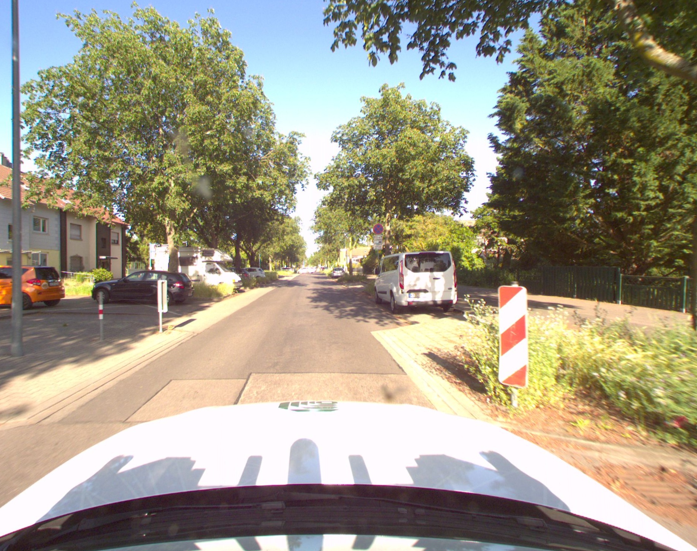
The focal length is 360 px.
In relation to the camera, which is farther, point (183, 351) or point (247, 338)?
point (247, 338)

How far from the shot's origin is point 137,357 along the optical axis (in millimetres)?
5969

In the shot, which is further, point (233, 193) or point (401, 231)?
point (401, 231)

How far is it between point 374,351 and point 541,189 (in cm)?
929

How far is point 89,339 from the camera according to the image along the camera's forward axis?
283 inches

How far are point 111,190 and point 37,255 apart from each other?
17026mm

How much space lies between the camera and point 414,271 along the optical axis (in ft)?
38.4

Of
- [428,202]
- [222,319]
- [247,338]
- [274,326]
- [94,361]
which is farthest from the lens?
[428,202]

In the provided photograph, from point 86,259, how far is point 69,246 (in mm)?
2825

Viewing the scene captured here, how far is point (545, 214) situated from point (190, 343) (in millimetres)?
11913

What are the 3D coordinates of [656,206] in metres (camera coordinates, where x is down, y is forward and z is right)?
(-2.09, 12.17, 9.18)

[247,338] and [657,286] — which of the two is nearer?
[247,338]

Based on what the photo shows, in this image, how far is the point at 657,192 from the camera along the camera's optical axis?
12.0 m

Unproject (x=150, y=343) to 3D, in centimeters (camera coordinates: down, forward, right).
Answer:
(140, 706, -413)

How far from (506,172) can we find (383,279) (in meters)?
6.06

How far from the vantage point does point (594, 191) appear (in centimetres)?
1404

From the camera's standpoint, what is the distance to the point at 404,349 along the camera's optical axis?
6.94 meters

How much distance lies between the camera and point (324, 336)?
7961 millimetres

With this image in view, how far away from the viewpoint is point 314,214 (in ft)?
126

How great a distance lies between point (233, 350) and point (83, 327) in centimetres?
499

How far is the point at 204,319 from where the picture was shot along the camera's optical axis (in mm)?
10852

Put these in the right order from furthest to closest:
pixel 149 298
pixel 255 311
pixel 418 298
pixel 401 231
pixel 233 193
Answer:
pixel 401 231 > pixel 233 193 > pixel 149 298 > pixel 255 311 > pixel 418 298

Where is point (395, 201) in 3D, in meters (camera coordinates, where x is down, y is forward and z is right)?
(-4.15, 20.91, 2.53)
